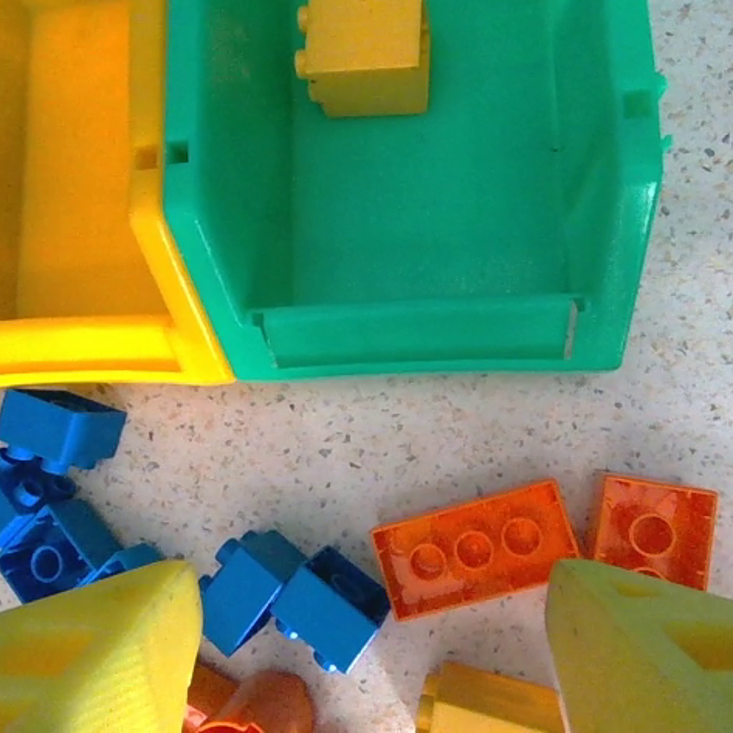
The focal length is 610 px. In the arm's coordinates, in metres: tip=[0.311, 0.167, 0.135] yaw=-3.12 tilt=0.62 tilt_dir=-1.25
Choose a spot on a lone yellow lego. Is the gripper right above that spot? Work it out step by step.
Lone yellow lego: pixel (364, 48)
Going straight down, the gripper lands at: (441, 512)
Error right in the picture: about -0.019 m
Error up in the picture: about 0.151 m
Picture right, in the arm's axes = (cos(yaw), sin(yaw)) = (cos(-3.12), sin(-3.12)) = (-1.000, -0.022)
Picture up, in the arm's axes = (-sin(yaw), cos(yaw)) = (0.022, -1.000)
Move = error right * picture right + error up * picture up = -0.019 * (-1.000, -0.022) + 0.151 * (0.022, -1.000) = (0.022, -0.151) m
Target = tip + move = (0.311, 0.167) + (0.022, -0.151) = (0.333, 0.016) m
Distance to move = sqrt(0.022^2 + (-0.151)^2) = 0.153 m
Lined up (within 0.02 m)? 0.153 >= 0.02, so no
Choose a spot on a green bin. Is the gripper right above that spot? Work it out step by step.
Green bin: pixel (408, 330)
Going straight down, the gripper lands at: (441, 512)
Error right in the picture: about -0.006 m
Error up in the picture: about 0.056 m
Picture right, in the arm's axes = (cos(yaw), sin(yaw)) = (cos(-3.12), sin(-3.12)) = (-1.000, -0.022)
Picture up, in the arm's axes = (-sin(yaw), cos(yaw)) = (0.022, -1.000)
Move = error right * picture right + error up * picture up = -0.006 * (-1.000, -0.022) + 0.056 * (0.022, -1.000) = (0.007, -0.056) m
Target = tip + move = (0.311, 0.167) + (0.007, -0.056) = (0.318, 0.111) m
Distance to move = sqrt(0.007^2 + (-0.056)^2) = 0.056 m
Lined up (within 0.02 m)? 0.056 >= 0.02, so no
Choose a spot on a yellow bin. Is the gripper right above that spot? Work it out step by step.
Yellow bin: pixel (51, 346)
Going straight down, the gripper lands at: (441, 512)
Error right in the picture: about -0.128 m
Error up in the picture: about 0.057 m
Picture right, in the arm's axes = (cos(yaw), sin(yaw)) = (cos(-3.12), sin(-3.12)) = (-1.000, -0.022)
Picture up, in the arm's axes = (-sin(yaw), cos(yaw)) = (0.022, -1.000)
Move = error right * picture right + error up * picture up = -0.128 * (-1.000, -0.022) + 0.057 * (0.022, -1.000) = (0.129, -0.054) m
Target = tip + move = (0.311, 0.167) + (0.129, -0.054) = (0.440, 0.113) m
Distance to move = sqrt(0.129^2 + (-0.054)^2) = 0.140 m
Lined up (within 0.02 m)? 0.140 >= 0.02, so no
